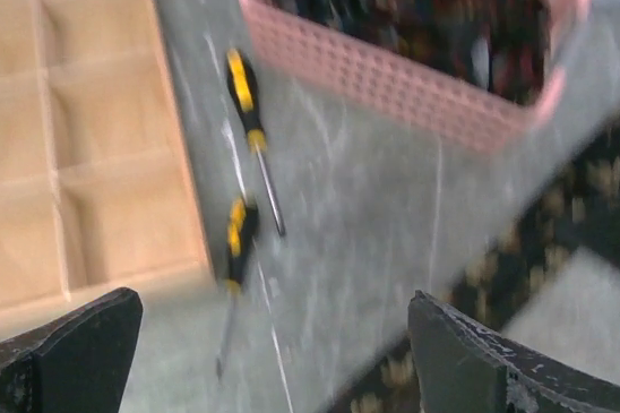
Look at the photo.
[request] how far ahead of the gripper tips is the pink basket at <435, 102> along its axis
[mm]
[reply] Something like 303mm.
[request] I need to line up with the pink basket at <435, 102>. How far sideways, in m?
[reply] My estimate is 0.135m right.
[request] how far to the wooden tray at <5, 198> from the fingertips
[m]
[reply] Something like 0.365m.
